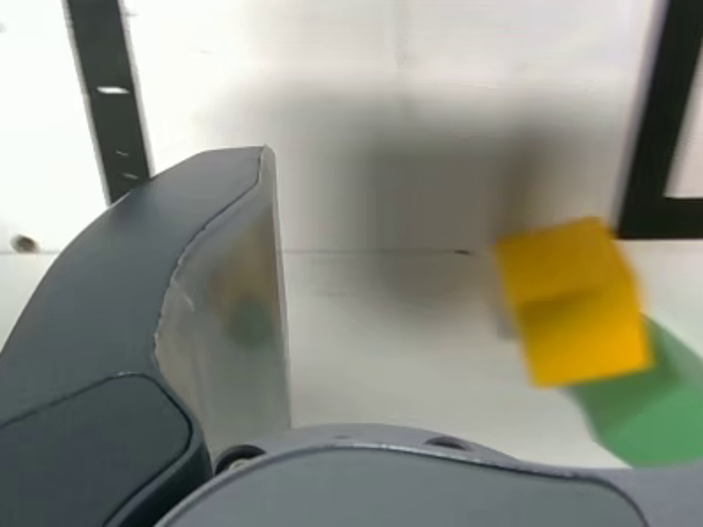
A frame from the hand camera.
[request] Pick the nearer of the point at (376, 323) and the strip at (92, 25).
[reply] strip at (92, 25)
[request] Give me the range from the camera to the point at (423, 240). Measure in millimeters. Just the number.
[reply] 269
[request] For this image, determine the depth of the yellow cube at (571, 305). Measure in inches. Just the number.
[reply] 9.6
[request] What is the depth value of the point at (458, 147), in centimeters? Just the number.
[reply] 24.6
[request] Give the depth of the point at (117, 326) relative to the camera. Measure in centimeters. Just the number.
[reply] 8.0
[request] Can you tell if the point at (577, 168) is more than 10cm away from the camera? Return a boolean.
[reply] true
